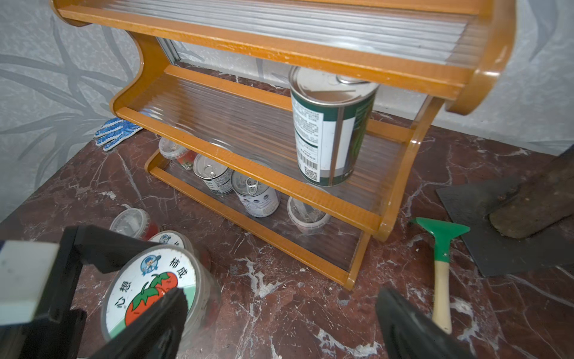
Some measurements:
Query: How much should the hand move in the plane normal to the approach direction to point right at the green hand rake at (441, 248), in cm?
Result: Right 24.4 cm, down 13.5 cm
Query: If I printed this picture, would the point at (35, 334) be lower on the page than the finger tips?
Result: Yes
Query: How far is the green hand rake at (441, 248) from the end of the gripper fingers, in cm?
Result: Around 32.8 cm
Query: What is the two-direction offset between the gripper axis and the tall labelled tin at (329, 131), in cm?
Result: Right 4.0 cm, up 4.7 cm
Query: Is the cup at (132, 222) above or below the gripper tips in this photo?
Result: Above
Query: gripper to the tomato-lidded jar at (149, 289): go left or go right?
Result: Left
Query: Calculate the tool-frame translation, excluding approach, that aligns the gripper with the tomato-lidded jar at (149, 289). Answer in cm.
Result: Left 11.9 cm, down 7.4 cm
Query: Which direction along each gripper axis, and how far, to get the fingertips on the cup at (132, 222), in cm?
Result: Left 27.8 cm, down 14.3 cm, forward 23.9 cm
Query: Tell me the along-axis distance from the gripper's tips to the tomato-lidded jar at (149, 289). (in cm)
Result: Around 5.8 cm
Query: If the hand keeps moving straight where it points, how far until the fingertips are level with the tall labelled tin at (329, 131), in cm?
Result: Around 10.8 cm
